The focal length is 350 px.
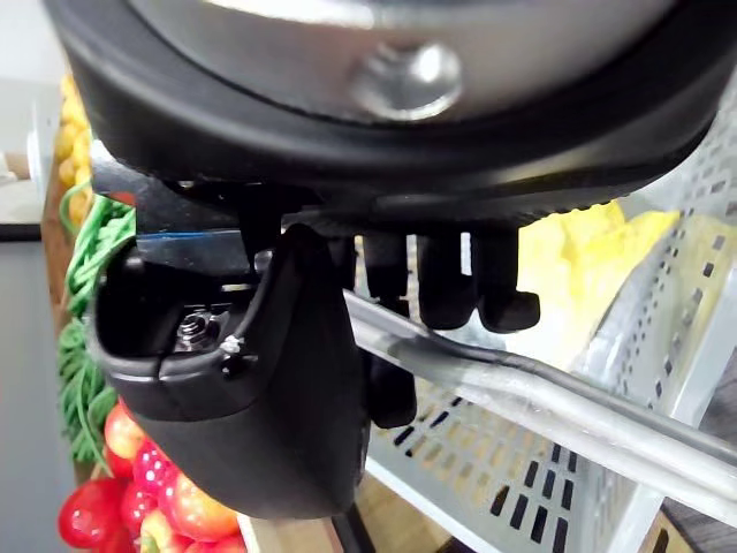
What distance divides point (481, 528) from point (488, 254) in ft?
0.620

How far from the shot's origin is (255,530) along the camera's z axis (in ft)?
0.862

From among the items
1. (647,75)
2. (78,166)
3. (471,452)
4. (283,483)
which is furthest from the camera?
(78,166)

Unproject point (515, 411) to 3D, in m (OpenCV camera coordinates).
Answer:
(0.030, 0.028, 0.076)

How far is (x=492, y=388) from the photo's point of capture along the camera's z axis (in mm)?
76

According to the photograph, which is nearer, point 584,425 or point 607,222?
point 584,425

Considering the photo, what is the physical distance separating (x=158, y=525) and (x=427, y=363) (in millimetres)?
350

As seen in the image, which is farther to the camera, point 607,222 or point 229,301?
point 607,222

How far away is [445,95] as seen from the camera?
4.4 cm

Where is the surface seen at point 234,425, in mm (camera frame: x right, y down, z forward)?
(-21, 22, 53)

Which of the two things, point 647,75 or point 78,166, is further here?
point 78,166

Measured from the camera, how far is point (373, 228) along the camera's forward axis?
93 millimetres

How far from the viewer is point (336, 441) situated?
0.072 m

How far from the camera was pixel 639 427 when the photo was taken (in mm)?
66

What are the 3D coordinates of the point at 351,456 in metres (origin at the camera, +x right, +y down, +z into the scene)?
(-0.005, 0.039, 0.078)

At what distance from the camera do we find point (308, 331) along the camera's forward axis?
0.062 meters

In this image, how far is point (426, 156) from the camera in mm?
47

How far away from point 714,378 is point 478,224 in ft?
0.488

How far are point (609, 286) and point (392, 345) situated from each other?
0.239m

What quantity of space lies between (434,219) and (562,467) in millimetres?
248

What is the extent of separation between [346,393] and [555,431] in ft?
0.146

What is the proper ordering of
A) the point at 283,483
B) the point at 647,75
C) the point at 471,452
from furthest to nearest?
the point at 471,452
the point at 283,483
the point at 647,75

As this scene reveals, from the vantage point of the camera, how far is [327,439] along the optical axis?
0.068 metres
